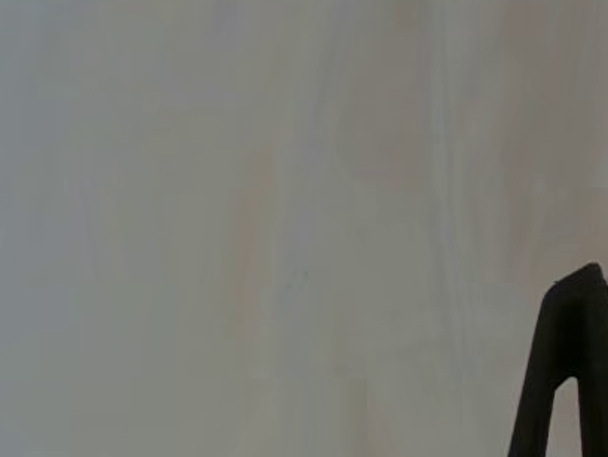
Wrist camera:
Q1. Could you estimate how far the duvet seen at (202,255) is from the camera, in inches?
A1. I'd estimate 10.0 inches.

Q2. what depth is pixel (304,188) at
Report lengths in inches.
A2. The camera is 9.1 inches from pixel (304,188).

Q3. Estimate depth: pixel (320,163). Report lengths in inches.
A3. 8.9 inches from the camera.

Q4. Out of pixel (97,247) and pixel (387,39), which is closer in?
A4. Going with pixel (387,39).

